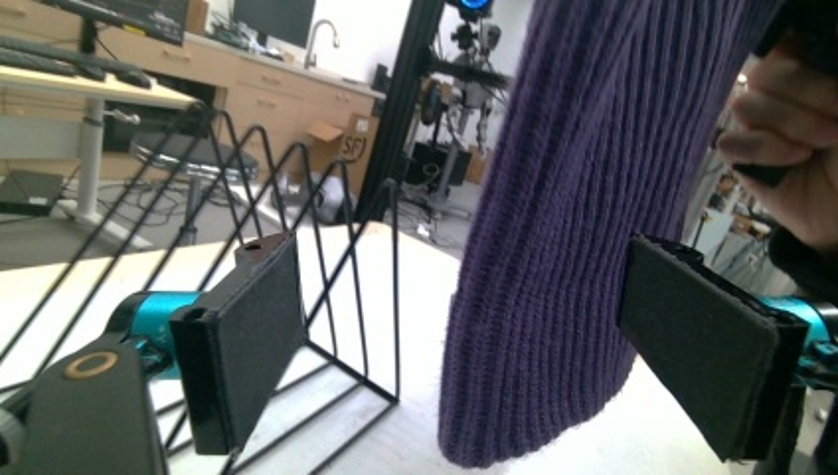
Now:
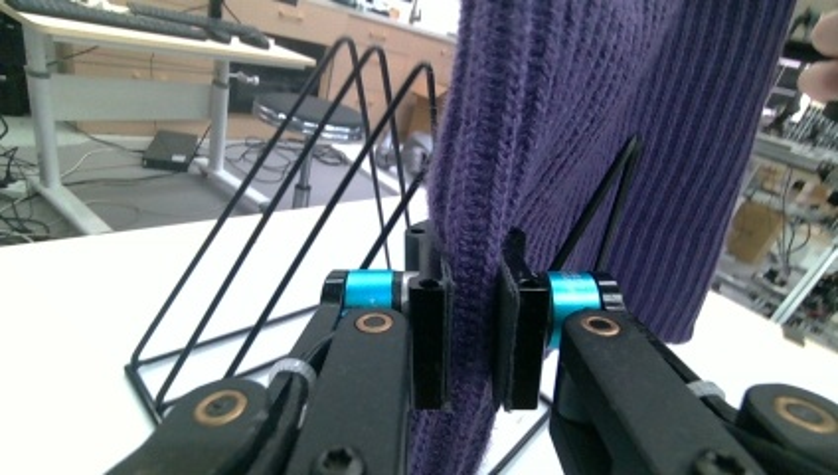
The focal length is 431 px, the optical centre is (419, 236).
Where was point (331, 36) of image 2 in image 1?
[221, 78]
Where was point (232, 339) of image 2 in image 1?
hidden
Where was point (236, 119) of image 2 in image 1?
[112, 159]
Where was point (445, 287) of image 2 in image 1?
moved
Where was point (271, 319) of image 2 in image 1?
hidden
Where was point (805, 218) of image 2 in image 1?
hidden
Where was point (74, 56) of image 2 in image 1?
out of view
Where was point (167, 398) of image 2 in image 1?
hidden
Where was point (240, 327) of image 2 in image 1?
hidden
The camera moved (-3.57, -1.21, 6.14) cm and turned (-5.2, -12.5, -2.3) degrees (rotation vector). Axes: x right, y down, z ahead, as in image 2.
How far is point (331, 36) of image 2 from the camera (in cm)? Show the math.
Same point in image 1: (221, 78)
Lens distortion: small
With the camera's turn undone = (221, 78) rotated by (5.2, 12.5, 2.3) degrees = (328, 39)
Shift in x = 328 − 331 = -3 px, too small to triangulate
Depth by eye ≈ 258.5 cm
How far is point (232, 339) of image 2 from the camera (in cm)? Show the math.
Same point in image 1: hidden, so can't triangulate
Depth by eye ≈ 25.7 cm
